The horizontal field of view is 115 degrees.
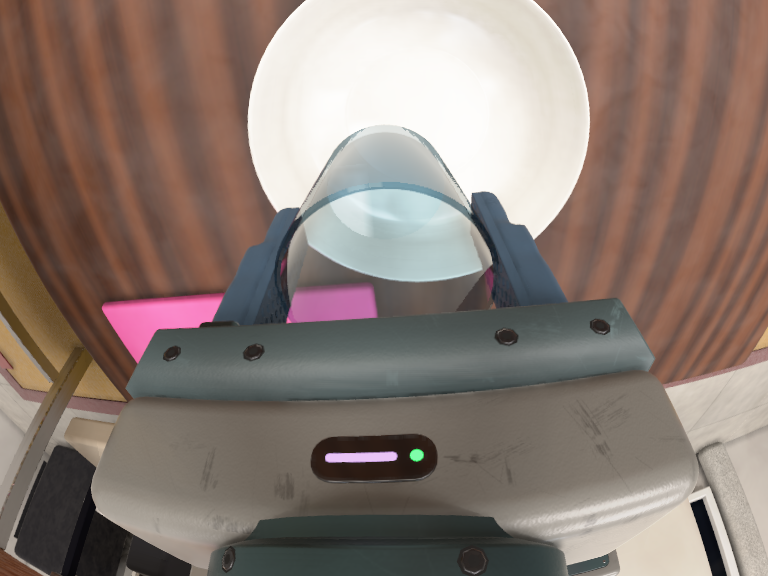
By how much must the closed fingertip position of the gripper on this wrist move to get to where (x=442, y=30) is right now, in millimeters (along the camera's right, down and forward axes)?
(32, -115, 19)

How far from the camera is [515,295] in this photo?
101mm

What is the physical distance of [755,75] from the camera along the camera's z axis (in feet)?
0.562

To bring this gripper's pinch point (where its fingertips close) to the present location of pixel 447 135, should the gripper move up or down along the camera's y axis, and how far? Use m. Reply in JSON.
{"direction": "up", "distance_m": 0.066}

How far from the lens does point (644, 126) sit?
216 mm

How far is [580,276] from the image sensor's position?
0.989ft

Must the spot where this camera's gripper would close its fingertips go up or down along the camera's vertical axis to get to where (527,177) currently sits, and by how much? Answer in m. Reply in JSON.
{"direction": "up", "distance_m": 0.040}

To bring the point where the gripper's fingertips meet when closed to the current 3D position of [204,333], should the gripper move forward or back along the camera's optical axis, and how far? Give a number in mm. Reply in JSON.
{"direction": "back", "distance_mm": 81}

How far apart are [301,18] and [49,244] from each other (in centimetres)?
33.2

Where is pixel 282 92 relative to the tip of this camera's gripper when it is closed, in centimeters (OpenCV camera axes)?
(-5.6, -7.7, 2.4)

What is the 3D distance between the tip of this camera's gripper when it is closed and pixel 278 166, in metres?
0.084

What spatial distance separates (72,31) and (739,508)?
2.799 metres

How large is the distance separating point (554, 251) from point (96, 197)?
38.1 cm

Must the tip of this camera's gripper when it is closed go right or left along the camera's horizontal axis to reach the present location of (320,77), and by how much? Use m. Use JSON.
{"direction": "left", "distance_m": 0.038}

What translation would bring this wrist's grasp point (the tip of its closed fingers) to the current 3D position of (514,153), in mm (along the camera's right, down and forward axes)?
(81, -55, 61)

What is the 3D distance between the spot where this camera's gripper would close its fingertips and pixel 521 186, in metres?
0.113

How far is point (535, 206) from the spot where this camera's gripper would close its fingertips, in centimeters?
10.8

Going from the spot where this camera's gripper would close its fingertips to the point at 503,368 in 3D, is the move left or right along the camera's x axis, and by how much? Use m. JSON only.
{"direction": "right", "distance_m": 0.020}

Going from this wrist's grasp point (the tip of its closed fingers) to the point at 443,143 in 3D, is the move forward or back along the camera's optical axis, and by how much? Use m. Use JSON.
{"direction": "forward", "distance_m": 0.068}

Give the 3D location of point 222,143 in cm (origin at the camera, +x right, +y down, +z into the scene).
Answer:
(-11.0, -9.8, 23.3)
